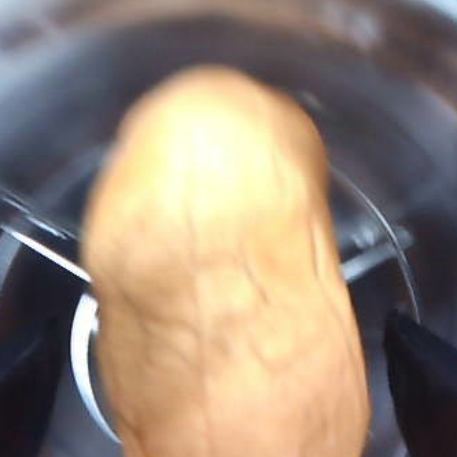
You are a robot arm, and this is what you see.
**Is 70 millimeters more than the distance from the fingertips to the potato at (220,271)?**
Yes

